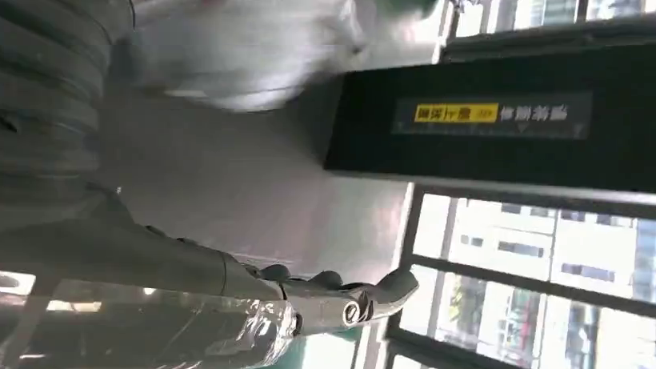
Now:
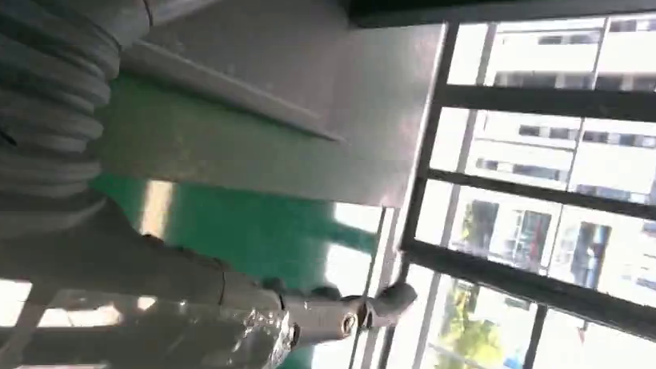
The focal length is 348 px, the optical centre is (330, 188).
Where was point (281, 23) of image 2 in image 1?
[262, 172]
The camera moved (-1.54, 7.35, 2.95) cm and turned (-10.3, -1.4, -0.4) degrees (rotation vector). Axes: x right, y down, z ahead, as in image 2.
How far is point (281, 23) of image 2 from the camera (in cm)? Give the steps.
In image 1: (262, 172)
Lens distortion: small
Without the rotation = (262, 172) rotated by (10.3, 1.4, 0.4) degrees = (270, 108)
Disparity in y = 108 - 23 = 85 px
Pixels from centre = 108 - 188 = -80 px
Depth = (focal length * move down - pixels from centre * move ahead) / disparity = (348 * 7.35 - (-80) * 2.95) / 85 = (2557.8 - (-236)) / 85 = 2793.8 / 85 = 32.9 cm
